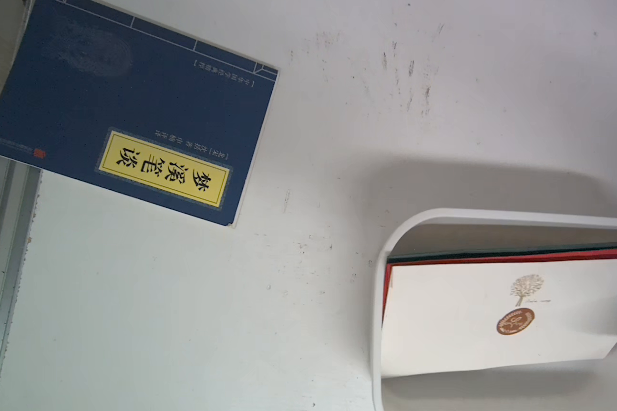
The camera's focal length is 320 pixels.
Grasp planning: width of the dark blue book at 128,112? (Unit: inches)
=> 5.1 in
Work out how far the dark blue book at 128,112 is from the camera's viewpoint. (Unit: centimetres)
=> 24.9 cm
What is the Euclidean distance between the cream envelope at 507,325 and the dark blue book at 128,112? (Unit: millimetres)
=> 328 mm
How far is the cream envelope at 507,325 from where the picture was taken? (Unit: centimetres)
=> 24.1 cm
